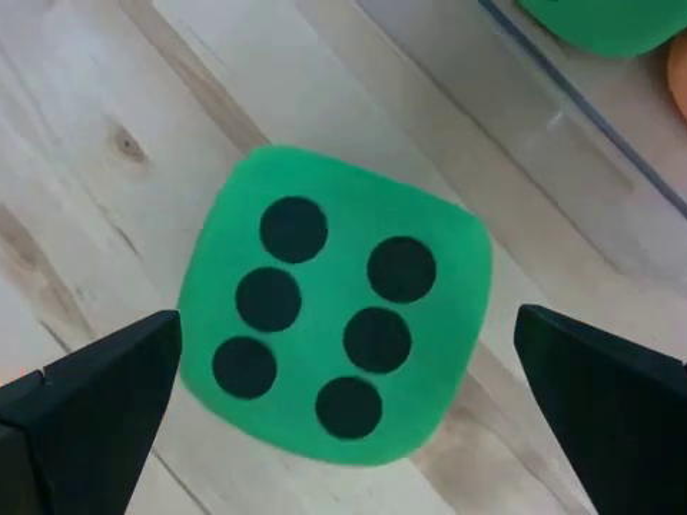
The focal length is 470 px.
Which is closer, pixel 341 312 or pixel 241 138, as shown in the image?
pixel 341 312

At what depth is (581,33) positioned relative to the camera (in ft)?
0.56

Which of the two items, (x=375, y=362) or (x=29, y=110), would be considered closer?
(x=375, y=362)

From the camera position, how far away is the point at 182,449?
0.20 meters

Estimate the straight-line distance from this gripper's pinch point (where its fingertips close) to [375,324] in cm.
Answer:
1.0

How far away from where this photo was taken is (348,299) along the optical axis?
0.12m

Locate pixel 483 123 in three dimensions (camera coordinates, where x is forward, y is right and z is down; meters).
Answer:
(0.195, 0.057, -0.055)

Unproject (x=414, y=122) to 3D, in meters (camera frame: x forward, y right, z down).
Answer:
(0.195, 0.029, -0.056)

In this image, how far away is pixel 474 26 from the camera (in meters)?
0.19

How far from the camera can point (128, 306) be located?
0.20 meters

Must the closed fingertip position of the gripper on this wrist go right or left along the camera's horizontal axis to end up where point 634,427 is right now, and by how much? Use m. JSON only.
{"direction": "right", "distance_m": 0.045}

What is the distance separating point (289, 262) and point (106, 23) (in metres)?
0.16

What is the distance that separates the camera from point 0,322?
201mm

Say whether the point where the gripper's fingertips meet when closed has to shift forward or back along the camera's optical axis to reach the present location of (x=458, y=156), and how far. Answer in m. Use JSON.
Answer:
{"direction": "forward", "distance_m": 0.086}

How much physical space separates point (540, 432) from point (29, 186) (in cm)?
24.6

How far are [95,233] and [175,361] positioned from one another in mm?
126

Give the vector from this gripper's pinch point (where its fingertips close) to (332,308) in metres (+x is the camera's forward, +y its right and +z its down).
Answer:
(0.009, -0.006, -0.006)

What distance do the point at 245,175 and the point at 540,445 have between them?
0.549 ft

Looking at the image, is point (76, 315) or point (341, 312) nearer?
point (341, 312)

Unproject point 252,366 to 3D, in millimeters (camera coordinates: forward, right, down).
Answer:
(119, -24, 28)

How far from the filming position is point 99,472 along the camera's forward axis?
0.07 m

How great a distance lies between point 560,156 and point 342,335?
0.13 meters

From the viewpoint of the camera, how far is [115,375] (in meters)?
0.08

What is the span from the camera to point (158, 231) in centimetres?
19.9
